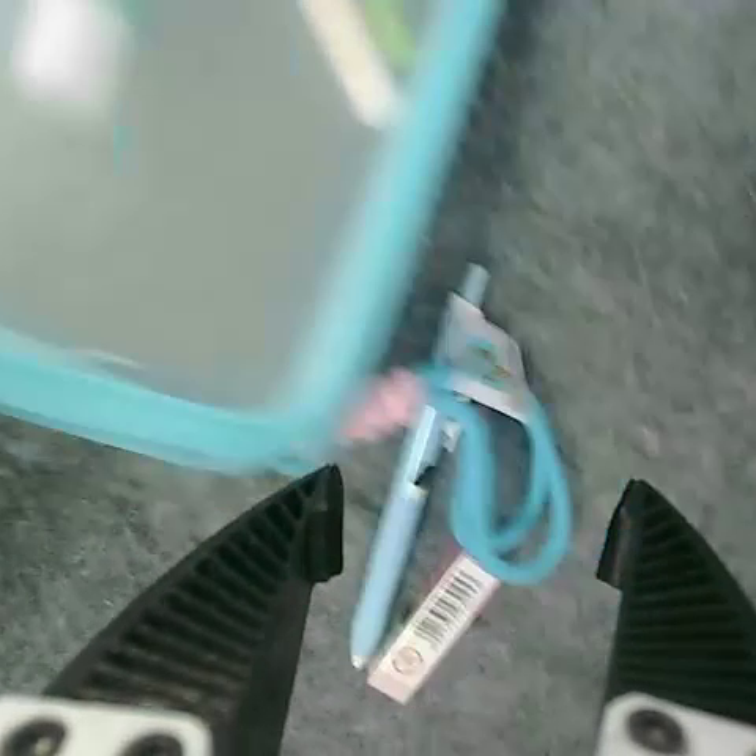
Q1. Measure the straight-line distance from the light blue pen seen at 407,503 to the barcoded tag seen at 465,586.
A1. 3.6 cm

Q2. Width of the barcoded tag seen at 465,586 please.
A2. 1.8 cm

